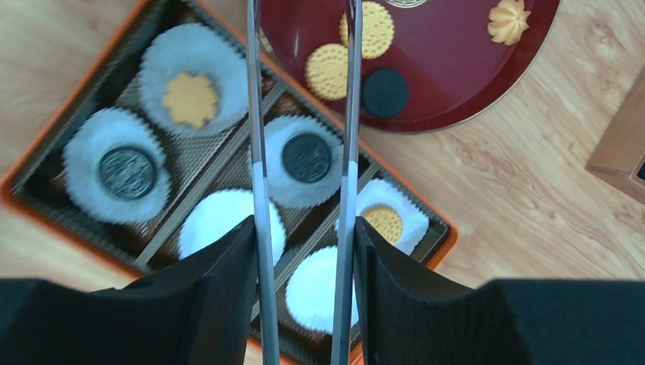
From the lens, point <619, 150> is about 35.9 cm away.
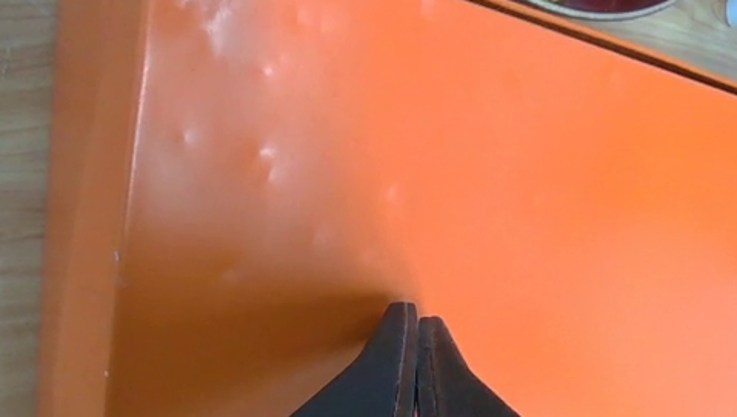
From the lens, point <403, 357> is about 10.8 cm away.
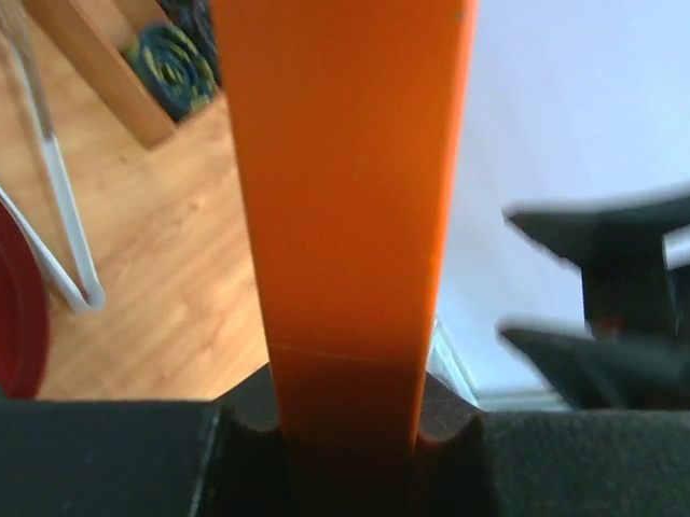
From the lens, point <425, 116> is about 4.0 cm away.
